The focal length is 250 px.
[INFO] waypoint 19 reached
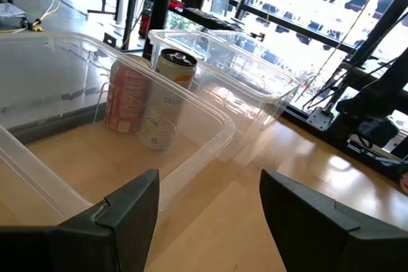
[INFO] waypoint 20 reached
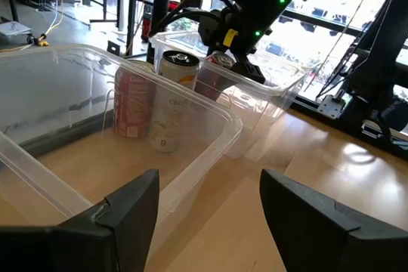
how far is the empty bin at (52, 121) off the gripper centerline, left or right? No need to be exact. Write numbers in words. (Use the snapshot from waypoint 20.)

Twenty centimetres left.

